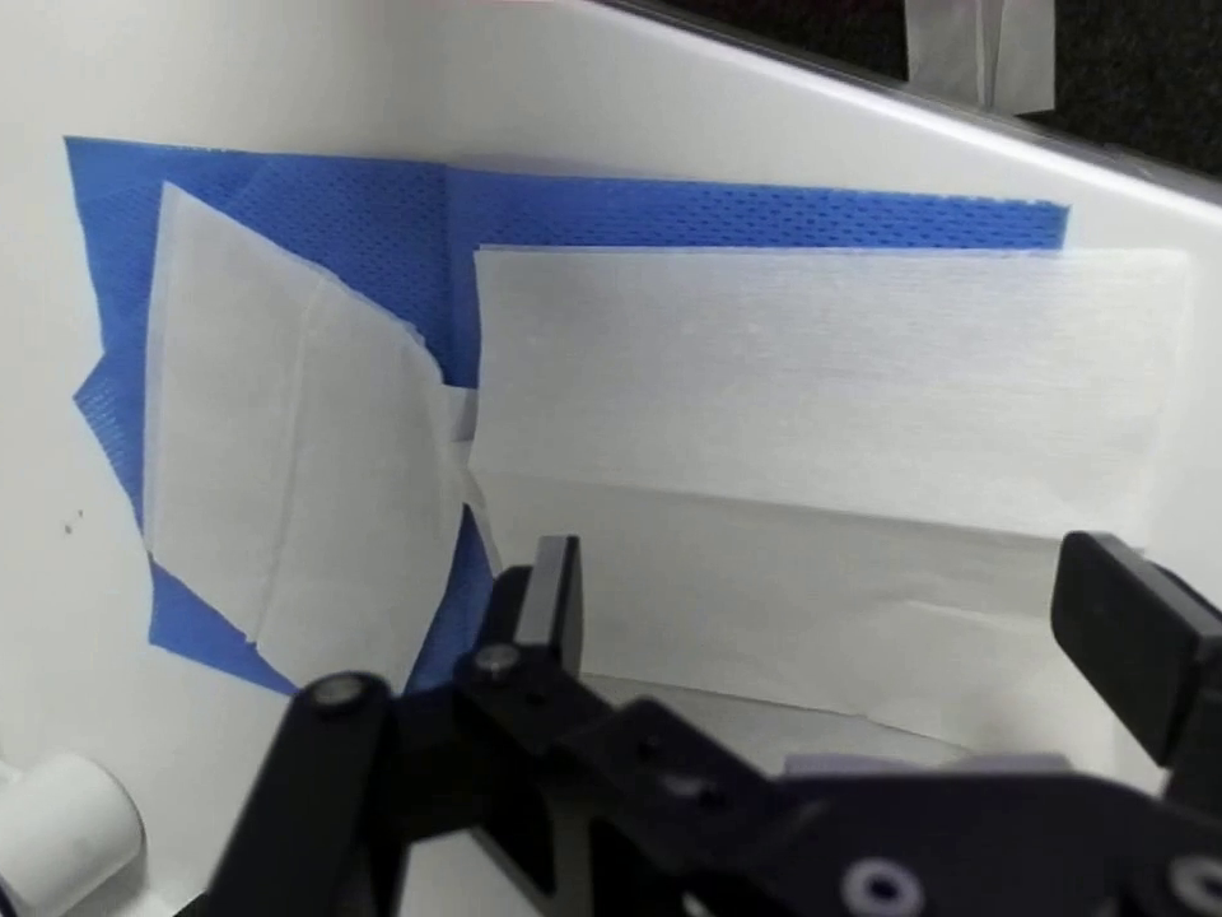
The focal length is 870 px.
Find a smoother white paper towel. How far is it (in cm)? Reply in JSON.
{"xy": [816, 431], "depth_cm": 26.1}
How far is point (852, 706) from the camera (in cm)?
28.9
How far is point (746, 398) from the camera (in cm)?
26.5
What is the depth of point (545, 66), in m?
0.264
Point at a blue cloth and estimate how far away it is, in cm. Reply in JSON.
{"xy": [381, 218], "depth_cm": 30.2}
